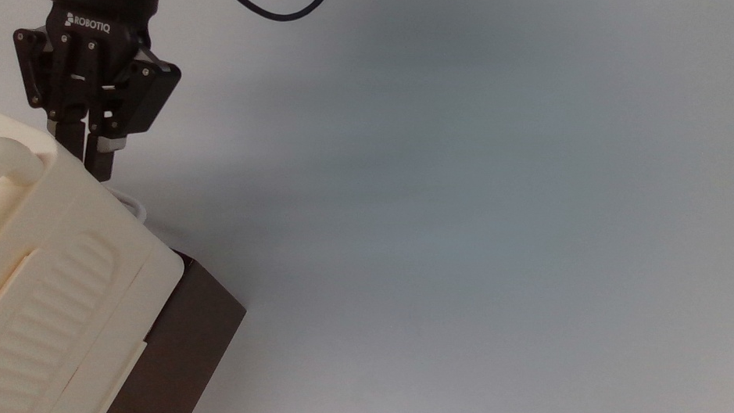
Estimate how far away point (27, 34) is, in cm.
51.2
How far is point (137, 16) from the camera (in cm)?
48.7
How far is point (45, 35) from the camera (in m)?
0.516
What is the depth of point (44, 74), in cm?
52.7
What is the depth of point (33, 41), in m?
0.516
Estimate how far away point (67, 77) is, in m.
0.517
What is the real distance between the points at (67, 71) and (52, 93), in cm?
2.3
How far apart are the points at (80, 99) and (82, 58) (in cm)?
4.3
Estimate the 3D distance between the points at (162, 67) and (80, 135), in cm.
10.4
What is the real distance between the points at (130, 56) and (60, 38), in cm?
5.3
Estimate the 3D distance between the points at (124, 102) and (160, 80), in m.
0.029
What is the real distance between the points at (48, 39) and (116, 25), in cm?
7.1
